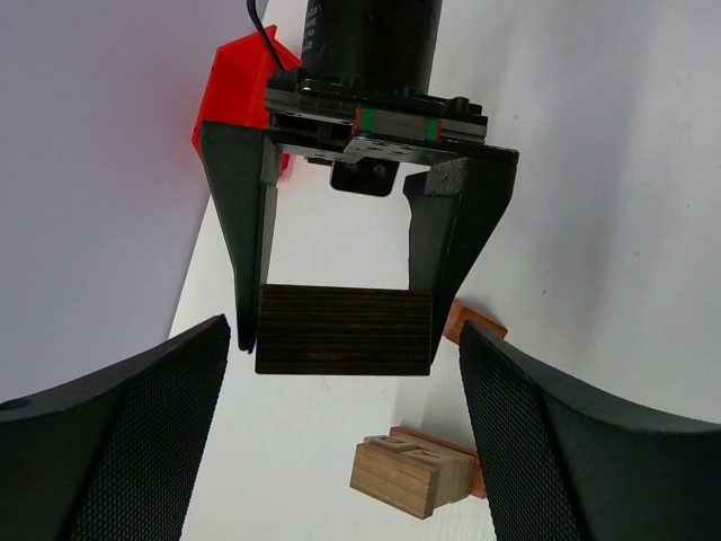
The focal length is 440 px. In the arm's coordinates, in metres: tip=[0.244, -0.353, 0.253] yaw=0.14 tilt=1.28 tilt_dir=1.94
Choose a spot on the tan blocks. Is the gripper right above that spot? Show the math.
Tan blocks: at (408, 475)
Where the gripper would land: (343, 326)
Offset right in the image ~ -0.066 m, ignoring height (the point only appears right of the landing spot because of the viewpoint)
Offset up in the image ~ -0.064 m
Image right, in the arm's axes = (cos(yaw), sin(yaw)) = (cos(0.14), sin(0.14)) = (0.990, 0.140)
Image up, in the arm's axes = (-sin(yaw), cos(yaw)) = (-0.140, 0.990)
Move = offset right * image right + offset up * image up = -0.066 * (0.990, 0.140) + (-0.064) * (-0.140, 0.990) = (-0.056, -0.073) m
Goal = tip + move = (0.244, -0.353) + (-0.056, -0.073) = (0.188, -0.426) m
Length of the move = sqrt((-0.056)**2 + (-0.073)**2) = 0.092 m
Lined up (within 0.02 m)? 0.092 >= 0.02, so no
